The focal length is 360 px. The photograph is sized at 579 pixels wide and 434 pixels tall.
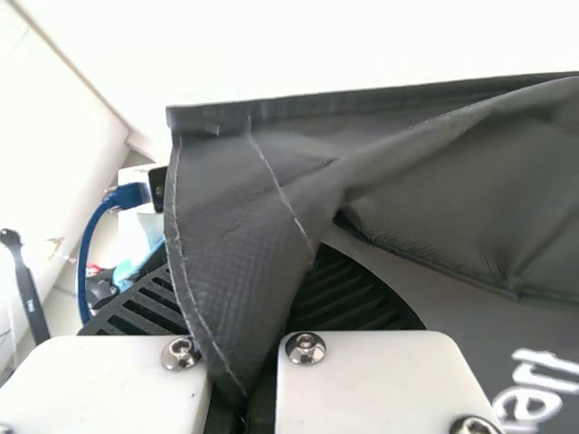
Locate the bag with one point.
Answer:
(244, 217)

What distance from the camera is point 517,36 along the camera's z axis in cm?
47.4

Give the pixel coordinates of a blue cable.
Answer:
(83, 258)
